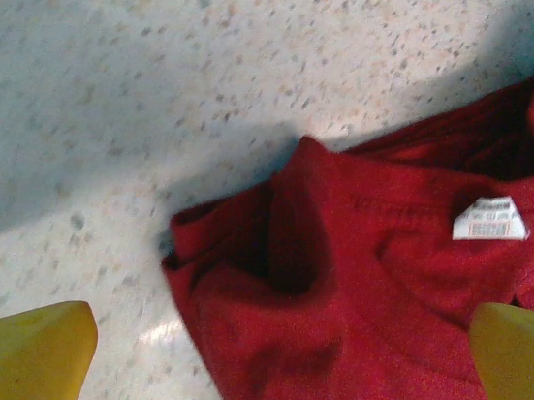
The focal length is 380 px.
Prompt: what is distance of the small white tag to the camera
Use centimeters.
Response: Approximately 14.1 cm.

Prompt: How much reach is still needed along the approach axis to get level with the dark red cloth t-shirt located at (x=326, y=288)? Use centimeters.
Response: Approximately 1.8 cm.

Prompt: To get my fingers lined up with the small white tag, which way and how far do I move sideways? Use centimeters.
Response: 8.0 cm right.

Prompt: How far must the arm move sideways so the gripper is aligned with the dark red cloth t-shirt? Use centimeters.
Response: 1.3 cm right.

